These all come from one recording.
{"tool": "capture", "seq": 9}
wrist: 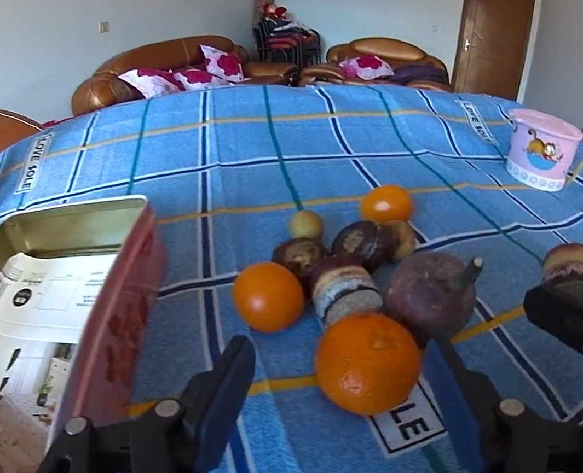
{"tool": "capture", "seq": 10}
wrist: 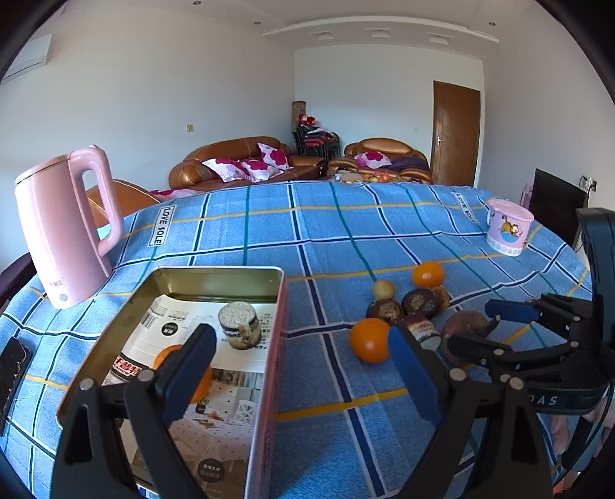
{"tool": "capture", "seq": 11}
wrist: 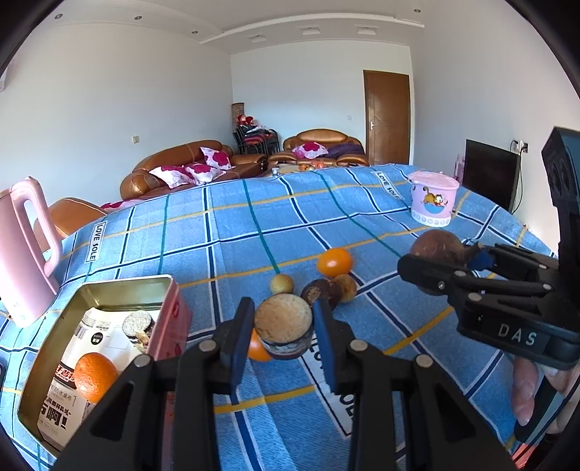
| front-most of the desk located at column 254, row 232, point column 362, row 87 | desk located at column 254, row 232 |
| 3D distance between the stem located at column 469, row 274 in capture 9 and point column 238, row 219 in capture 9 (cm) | 17.7 |
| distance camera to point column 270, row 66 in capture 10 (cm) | 289.8 |
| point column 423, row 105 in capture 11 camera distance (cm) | 268.6 |
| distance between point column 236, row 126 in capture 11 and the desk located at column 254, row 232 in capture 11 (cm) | 421.3 |
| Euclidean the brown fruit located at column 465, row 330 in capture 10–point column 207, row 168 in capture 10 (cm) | 247.8 |
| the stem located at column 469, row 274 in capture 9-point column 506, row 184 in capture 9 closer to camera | stem located at column 469, row 274 in capture 9 |
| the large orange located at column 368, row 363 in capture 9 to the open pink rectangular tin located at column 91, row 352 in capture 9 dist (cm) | 11.6 |
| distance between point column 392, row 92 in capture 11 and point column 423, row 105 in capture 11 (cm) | 65.2 |
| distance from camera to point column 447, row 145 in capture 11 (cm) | 233.7 |
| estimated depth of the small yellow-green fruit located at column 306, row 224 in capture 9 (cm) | 22.7 |
